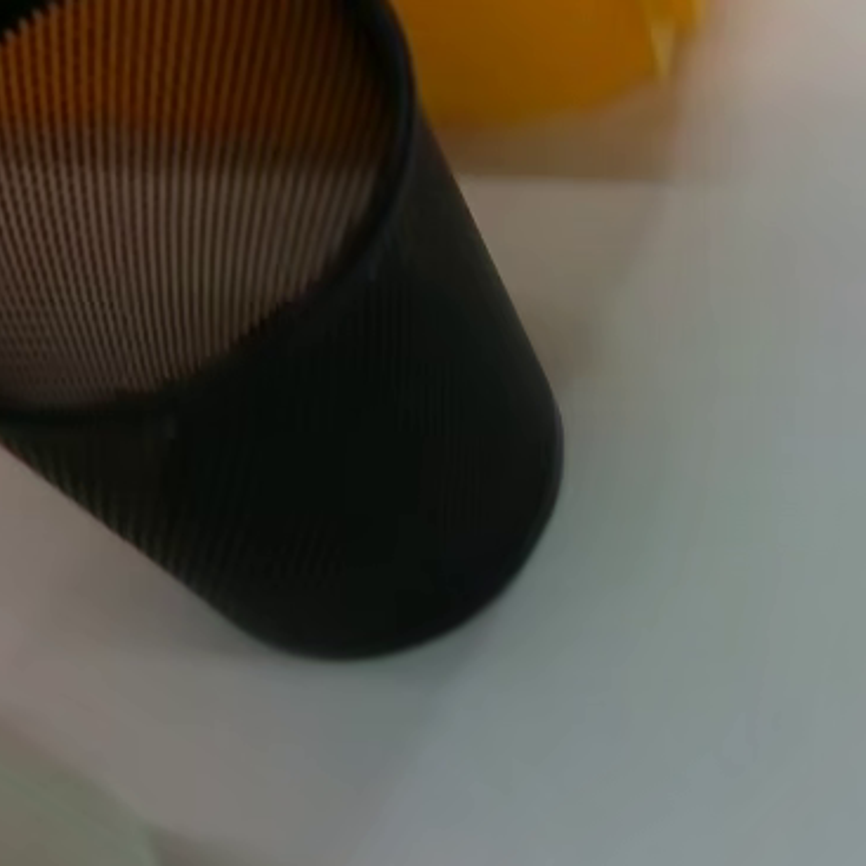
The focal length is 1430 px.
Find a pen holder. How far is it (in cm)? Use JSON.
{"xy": [227, 355], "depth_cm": 17.7}
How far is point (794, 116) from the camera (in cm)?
29.5
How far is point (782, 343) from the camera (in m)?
0.28
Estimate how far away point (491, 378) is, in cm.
23.2
